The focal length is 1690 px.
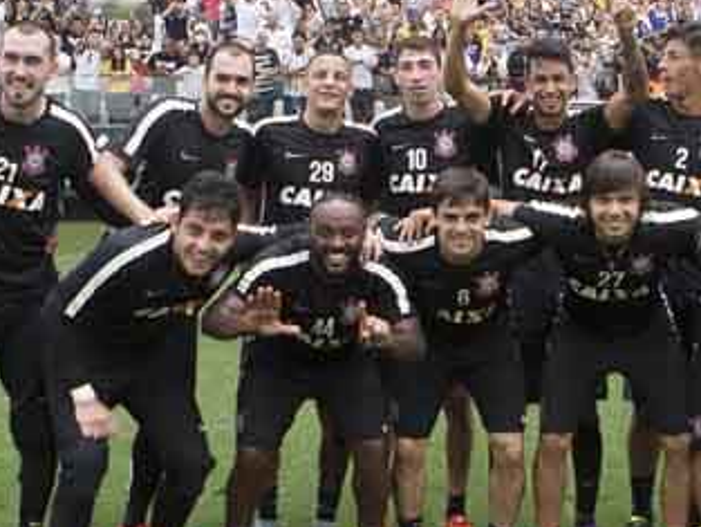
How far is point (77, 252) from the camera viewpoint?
60.4ft

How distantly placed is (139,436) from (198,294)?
2.69 ft

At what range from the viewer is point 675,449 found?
7.07 meters

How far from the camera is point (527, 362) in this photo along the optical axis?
801 cm

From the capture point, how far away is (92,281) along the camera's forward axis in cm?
675

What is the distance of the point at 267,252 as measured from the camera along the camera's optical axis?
695 cm

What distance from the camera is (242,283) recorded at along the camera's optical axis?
6846 mm

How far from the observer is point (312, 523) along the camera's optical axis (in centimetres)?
819

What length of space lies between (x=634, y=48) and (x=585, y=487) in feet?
6.58

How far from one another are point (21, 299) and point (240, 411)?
3.36 feet

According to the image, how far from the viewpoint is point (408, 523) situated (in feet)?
23.8

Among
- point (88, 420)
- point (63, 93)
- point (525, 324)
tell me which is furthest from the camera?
point (63, 93)

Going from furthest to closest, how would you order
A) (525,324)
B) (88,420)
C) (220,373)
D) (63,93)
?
(63,93), (220,373), (525,324), (88,420)

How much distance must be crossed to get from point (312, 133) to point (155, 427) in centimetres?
165

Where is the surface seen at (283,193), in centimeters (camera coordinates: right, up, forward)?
(-31, 32, 789)

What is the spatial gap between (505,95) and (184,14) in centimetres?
1747

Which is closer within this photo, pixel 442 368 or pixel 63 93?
pixel 442 368

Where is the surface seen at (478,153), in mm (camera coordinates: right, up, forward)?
(609, 523, 8039)

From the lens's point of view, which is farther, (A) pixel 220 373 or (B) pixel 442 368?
(A) pixel 220 373

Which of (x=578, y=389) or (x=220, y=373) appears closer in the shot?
(x=578, y=389)

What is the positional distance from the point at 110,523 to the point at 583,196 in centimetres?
293

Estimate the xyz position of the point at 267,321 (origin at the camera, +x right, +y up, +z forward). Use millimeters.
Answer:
(-321, -226, 6708)

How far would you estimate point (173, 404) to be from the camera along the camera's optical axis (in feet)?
23.1
